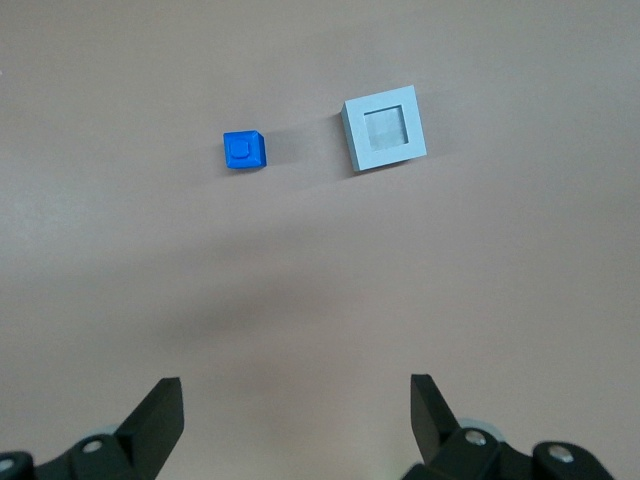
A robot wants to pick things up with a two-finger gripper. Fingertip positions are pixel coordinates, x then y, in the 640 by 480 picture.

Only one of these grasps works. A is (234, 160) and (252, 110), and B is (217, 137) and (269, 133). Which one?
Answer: B

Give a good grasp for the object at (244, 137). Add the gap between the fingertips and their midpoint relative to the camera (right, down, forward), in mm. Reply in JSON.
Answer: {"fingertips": [[221, 153], [269, 148]], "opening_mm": 67, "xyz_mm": [-109, -124, 532]}

